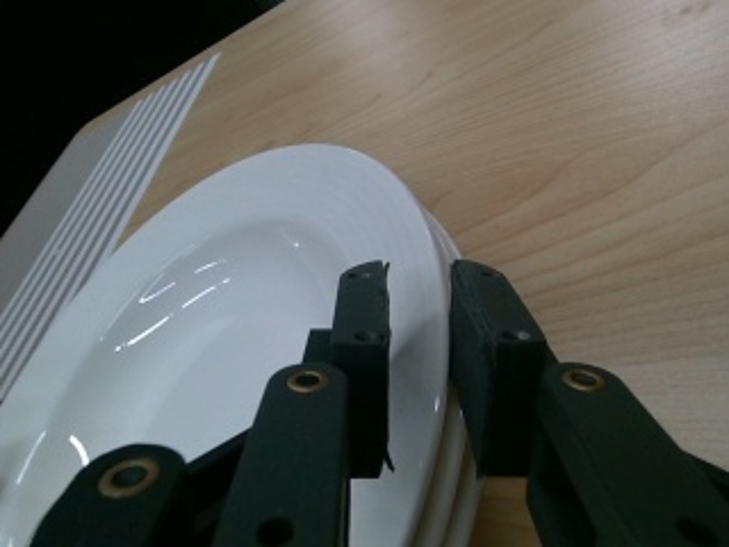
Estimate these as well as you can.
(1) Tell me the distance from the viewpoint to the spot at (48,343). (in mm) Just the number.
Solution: 224
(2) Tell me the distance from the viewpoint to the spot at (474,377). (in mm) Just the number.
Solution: 79
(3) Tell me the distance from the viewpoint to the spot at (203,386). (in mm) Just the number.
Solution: 195
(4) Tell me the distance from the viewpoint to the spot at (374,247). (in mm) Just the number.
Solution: 124
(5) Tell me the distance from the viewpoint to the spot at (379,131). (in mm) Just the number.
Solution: 270
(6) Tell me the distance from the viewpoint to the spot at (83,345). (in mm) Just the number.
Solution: 217
